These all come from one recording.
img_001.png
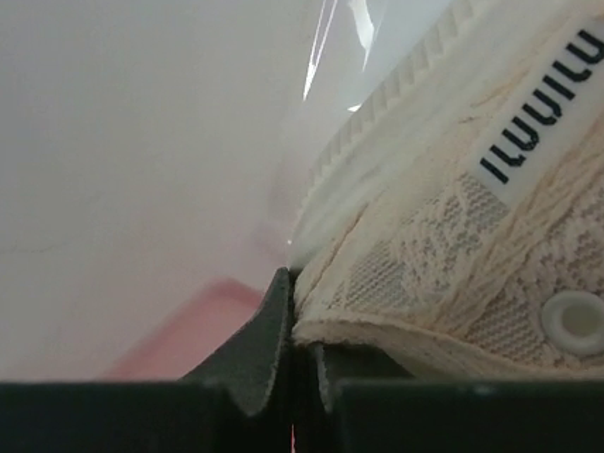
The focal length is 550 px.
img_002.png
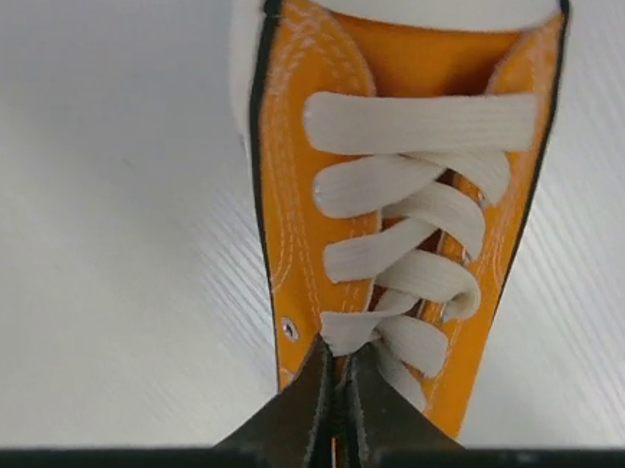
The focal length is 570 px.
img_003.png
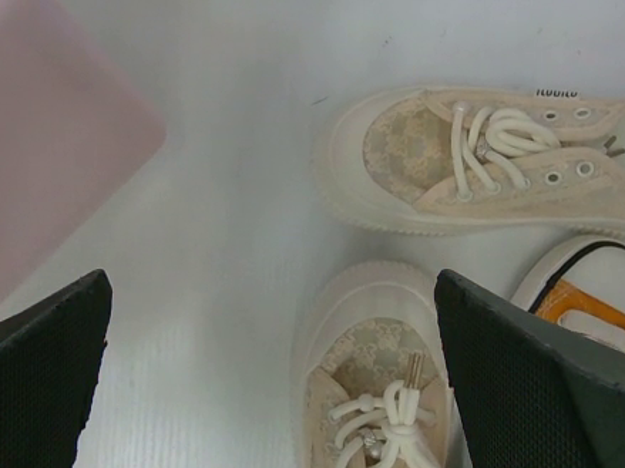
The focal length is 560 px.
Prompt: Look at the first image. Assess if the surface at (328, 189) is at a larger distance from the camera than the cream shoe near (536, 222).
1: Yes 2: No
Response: 1: Yes

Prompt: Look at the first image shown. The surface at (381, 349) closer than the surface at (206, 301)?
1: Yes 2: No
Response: 1: Yes

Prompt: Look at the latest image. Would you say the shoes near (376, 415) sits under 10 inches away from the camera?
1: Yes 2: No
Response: 2: No

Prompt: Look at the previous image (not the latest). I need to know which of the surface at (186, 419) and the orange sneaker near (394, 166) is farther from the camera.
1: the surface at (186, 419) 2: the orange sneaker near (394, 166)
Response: 1: the surface at (186, 419)

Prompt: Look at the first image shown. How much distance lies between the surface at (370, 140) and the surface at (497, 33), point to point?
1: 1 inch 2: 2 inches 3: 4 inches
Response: 1: 1 inch

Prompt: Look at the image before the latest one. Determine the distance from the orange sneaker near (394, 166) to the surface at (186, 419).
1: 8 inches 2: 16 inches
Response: 1: 8 inches

